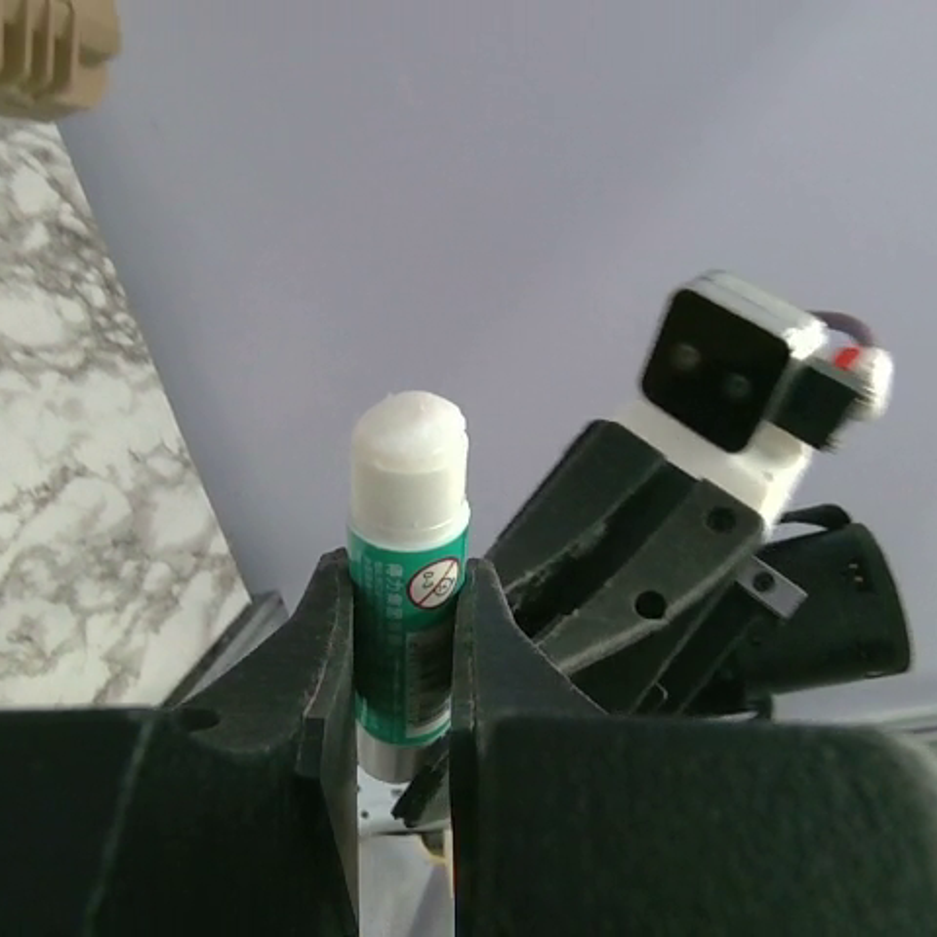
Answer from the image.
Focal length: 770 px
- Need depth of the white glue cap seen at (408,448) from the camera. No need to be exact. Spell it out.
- Eleven centimetres
